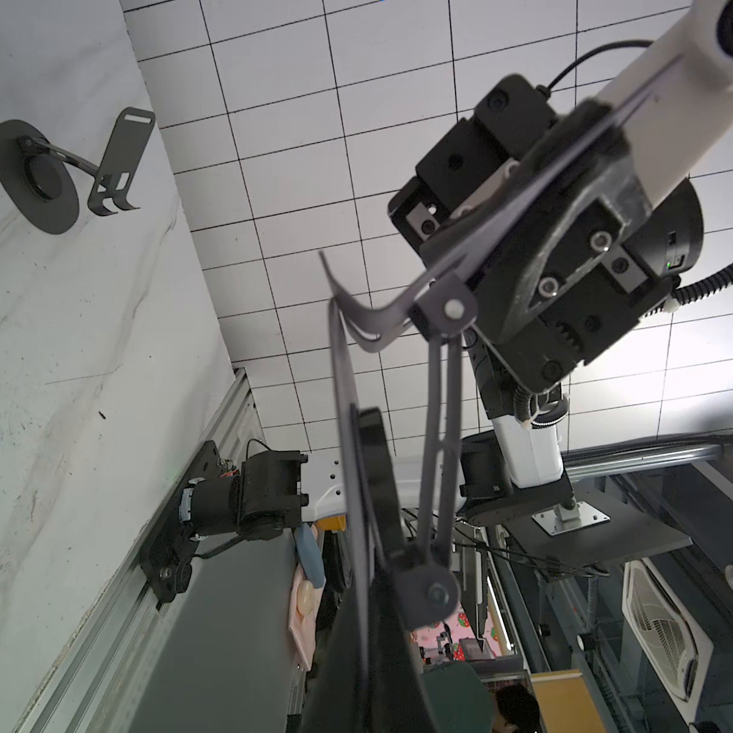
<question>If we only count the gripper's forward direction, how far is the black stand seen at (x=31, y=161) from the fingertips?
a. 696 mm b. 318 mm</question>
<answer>b.</answer>
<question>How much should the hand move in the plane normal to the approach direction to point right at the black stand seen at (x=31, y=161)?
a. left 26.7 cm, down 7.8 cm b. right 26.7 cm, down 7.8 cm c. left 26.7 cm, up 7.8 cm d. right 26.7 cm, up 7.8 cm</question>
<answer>c.</answer>
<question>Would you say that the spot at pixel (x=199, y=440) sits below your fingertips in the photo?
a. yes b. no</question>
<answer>b.</answer>
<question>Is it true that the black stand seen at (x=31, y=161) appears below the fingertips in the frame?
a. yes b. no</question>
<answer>b.</answer>
